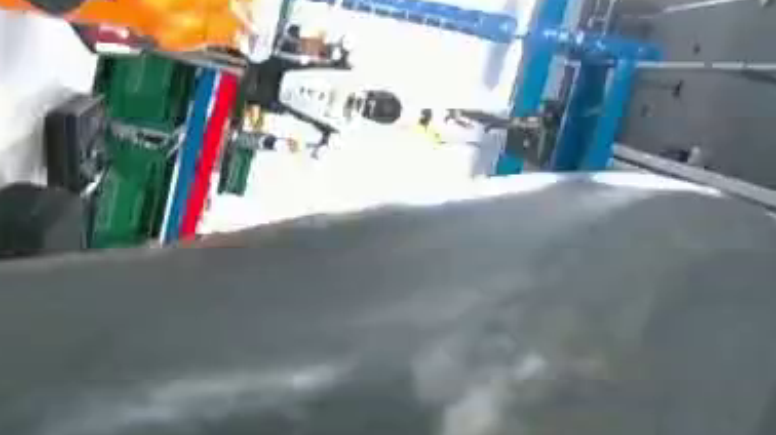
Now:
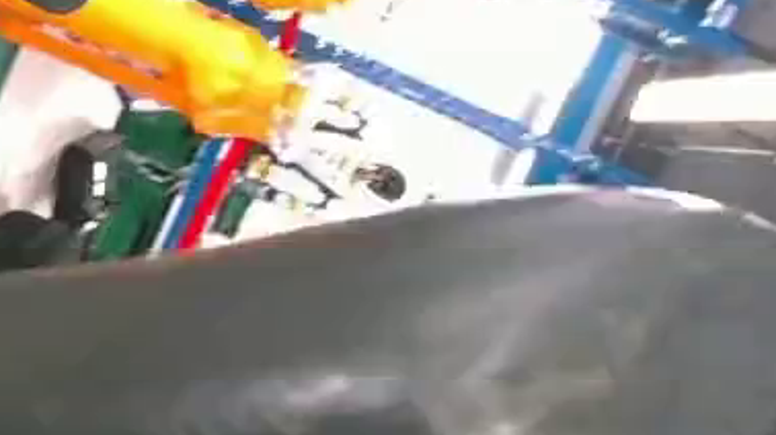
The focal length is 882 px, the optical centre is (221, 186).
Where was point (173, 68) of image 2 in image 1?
out of view
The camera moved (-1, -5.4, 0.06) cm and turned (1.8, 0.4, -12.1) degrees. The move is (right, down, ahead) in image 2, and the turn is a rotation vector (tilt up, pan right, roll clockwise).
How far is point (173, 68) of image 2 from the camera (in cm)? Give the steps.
Match in image 1: out of view, so can't triangulate
Depth by eye ≈ 66.4 cm
